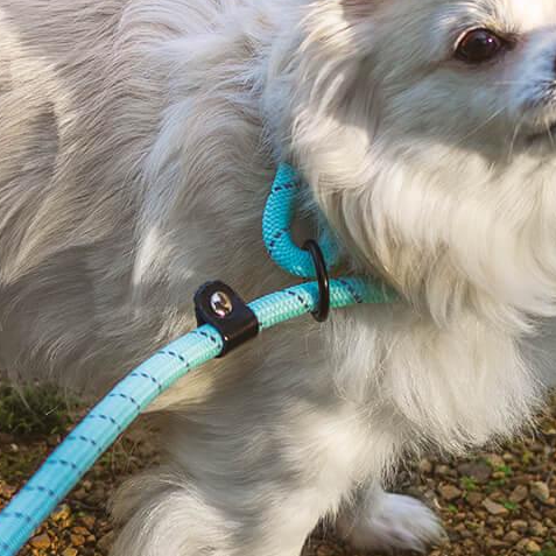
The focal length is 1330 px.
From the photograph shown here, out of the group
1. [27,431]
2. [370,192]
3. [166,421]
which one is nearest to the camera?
[370,192]

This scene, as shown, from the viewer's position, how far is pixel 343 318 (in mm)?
2640

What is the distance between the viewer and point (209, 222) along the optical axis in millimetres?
2674

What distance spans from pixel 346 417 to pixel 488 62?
80 centimetres

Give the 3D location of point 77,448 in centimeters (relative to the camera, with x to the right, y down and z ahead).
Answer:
(-30, 26, 201)

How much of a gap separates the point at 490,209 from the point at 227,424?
76cm

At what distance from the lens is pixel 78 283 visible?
9.63 feet

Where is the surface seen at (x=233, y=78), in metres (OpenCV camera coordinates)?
(-0.09, -0.40, 2.70)

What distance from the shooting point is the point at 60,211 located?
2843 mm

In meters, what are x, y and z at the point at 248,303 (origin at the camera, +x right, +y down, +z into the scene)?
(-0.05, 0.05, 2.44)

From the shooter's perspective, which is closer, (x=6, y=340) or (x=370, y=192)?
(x=370, y=192)

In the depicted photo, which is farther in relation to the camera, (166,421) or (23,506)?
(166,421)

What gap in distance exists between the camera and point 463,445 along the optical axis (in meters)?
3.12

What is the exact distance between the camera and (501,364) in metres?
2.77

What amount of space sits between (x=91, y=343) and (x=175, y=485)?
376 millimetres

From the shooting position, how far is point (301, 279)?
8.68 feet

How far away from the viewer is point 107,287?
113 inches

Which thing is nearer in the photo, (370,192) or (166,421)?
(370,192)

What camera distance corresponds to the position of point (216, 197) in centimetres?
266

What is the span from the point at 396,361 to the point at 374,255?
26 cm

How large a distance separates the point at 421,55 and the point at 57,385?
130 cm

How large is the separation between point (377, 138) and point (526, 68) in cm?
31

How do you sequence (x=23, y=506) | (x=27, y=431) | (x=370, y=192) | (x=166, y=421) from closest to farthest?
1. (x=23, y=506)
2. (x=370, y=192)
3. (x=166, y=421)
4. (x=27, y=431)
